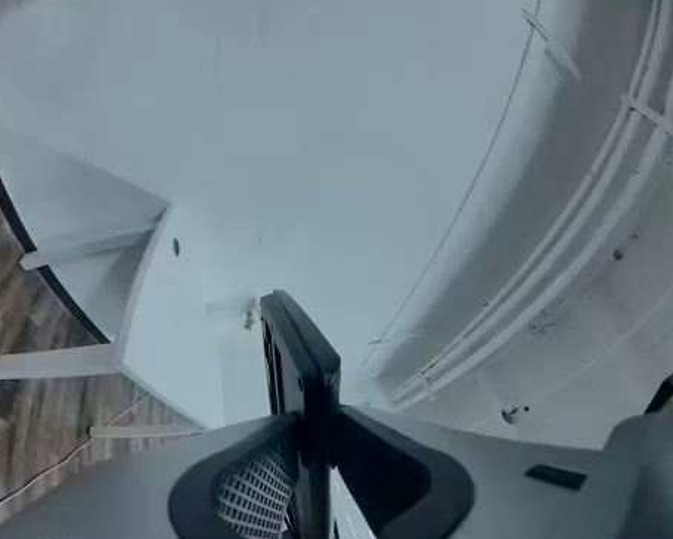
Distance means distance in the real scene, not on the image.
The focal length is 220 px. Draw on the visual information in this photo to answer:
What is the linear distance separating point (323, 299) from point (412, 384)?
2.127m

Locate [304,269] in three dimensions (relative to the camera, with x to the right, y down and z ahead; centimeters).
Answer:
(-17.2, -0.1, 120.6)

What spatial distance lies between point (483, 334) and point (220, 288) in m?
2.123

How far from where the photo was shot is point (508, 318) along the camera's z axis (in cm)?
164.2

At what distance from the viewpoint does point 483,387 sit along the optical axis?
263.4 cm

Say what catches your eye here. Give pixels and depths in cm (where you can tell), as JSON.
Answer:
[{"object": "desk", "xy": [186, 349], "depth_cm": 65.5}, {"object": "keyboard", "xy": [300, 361]}]

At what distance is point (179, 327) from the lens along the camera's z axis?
624mm

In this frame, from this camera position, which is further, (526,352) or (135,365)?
(526,352)

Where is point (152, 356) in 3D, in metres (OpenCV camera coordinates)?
(-0.428, 0.193, 0.396)

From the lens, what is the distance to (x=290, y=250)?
1.085 m

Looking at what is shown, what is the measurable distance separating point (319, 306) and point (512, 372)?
2.756 metres

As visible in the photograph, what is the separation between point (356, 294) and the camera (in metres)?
1.536

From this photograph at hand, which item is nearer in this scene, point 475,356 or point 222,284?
point 222,284

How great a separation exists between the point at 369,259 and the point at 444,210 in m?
0.542

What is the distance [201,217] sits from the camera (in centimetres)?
80.9

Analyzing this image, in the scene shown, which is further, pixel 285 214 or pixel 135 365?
pixel 285 214

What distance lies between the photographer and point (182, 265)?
75.5 cm

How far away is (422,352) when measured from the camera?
3.169 metres
